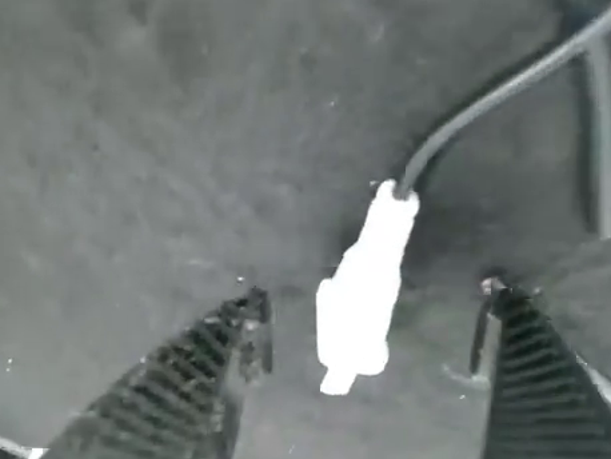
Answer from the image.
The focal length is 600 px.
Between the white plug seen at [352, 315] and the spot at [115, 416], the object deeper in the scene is the white plug seen at [352, 315].
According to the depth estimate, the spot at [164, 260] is 15.5 cm from the camera.
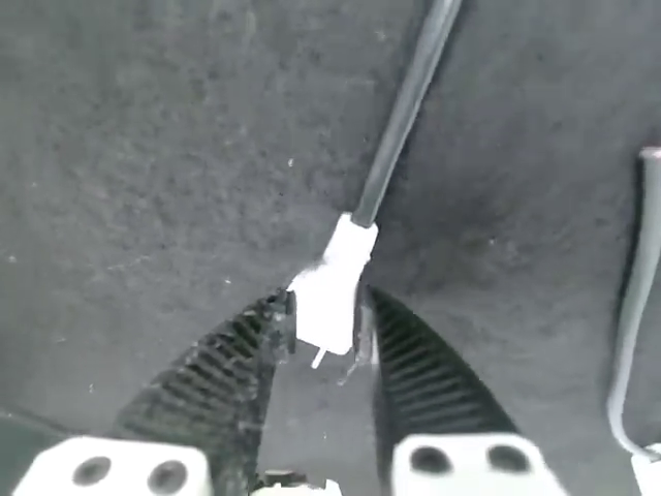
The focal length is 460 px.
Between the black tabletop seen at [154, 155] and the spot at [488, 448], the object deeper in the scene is the black tabletop seen at [154, 155].
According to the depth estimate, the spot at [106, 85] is 10.3 cm from the camera.
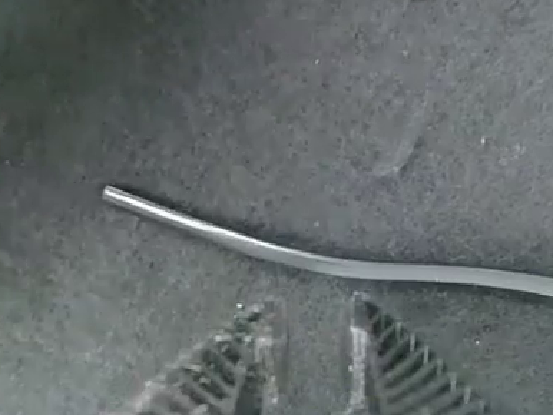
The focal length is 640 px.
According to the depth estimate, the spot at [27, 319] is 17.6 cm from the camera.
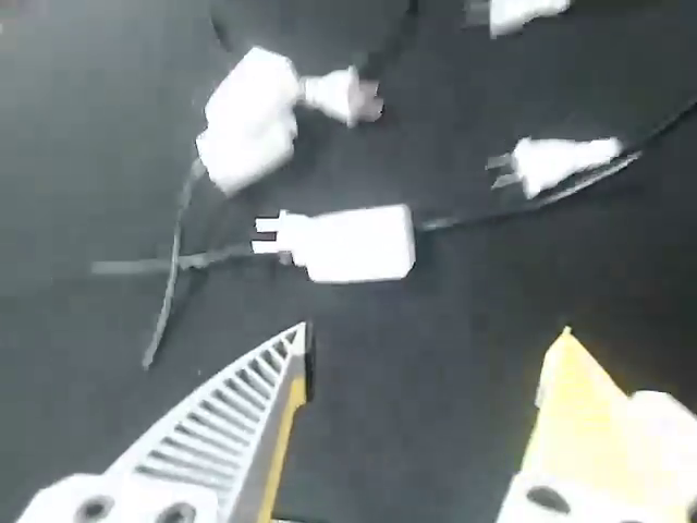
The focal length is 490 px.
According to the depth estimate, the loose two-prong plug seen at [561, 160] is 22.1 cm from the camera.
